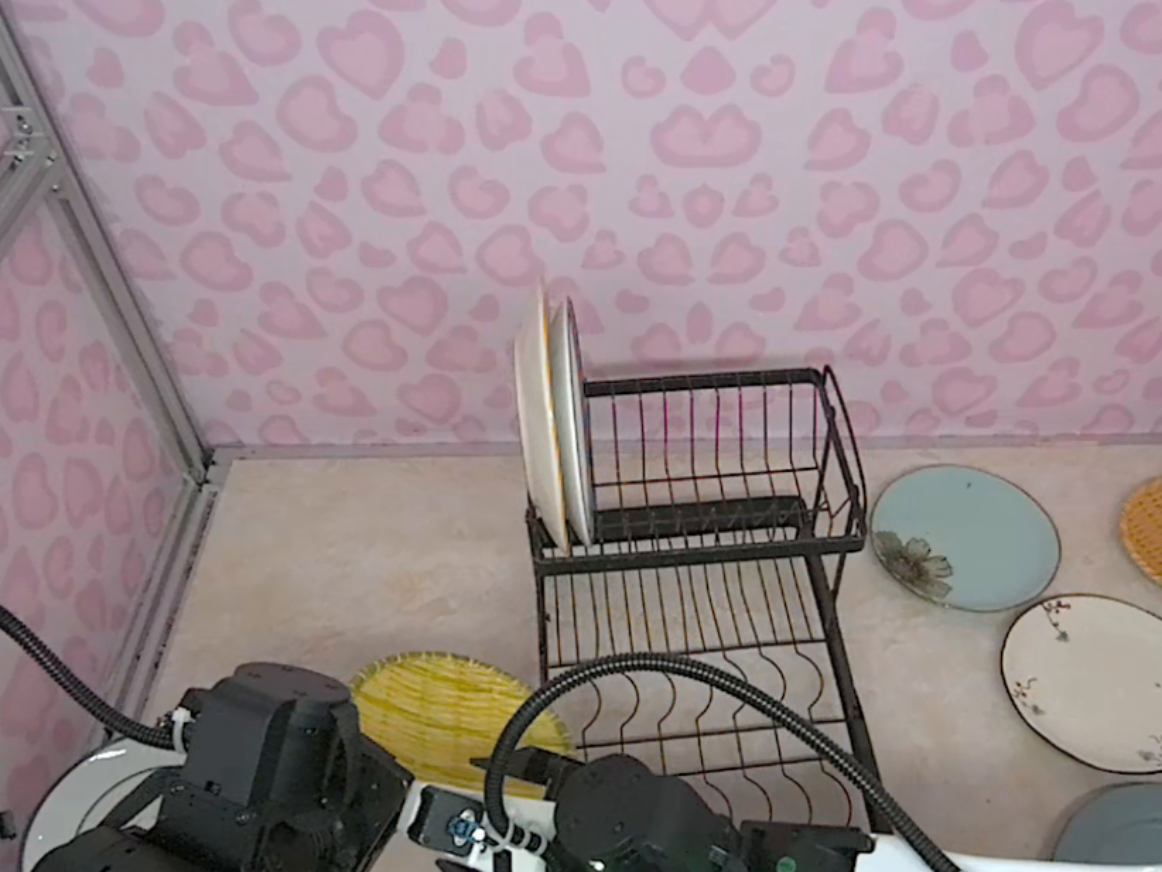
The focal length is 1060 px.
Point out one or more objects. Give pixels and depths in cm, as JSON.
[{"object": "white plate orange sunburst", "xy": [580, 476], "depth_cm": 92.7}, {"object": "star plate yellow rim", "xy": [535, 363], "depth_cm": 72.5}, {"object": "white plate small drawings", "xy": [1101, 680], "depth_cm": 102.4}, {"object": "pale blue flower plate", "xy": [970, 539], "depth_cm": 113.2}]
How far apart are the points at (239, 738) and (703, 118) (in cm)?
72.1
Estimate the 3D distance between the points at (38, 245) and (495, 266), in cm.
42.1
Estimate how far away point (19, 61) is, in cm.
88.7
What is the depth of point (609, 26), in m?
0.91
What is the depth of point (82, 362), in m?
1.05
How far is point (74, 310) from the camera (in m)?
1.03
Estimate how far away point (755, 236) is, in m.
1.06
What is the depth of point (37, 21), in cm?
88.7
